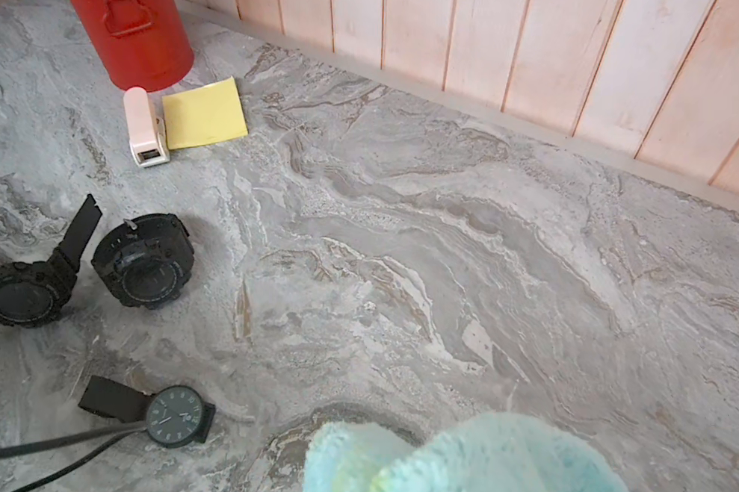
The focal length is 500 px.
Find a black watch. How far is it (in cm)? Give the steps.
Location: (175, 411)
Edge pixels: (91, 377), (208, 431)
Span in pixels = √((208 − 91)² + (431 − 377)²) = 129 px
Physical span ≈ 8.6 cm
Distance from the camera = focal length × physical span / span in pixels = 500 × 8.6 / 129 = 33.3 cm
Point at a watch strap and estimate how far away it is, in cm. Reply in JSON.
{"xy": [110, 399], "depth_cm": 34.3}
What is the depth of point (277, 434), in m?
0.354
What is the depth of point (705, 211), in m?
0.443
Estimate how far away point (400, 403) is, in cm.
36.3
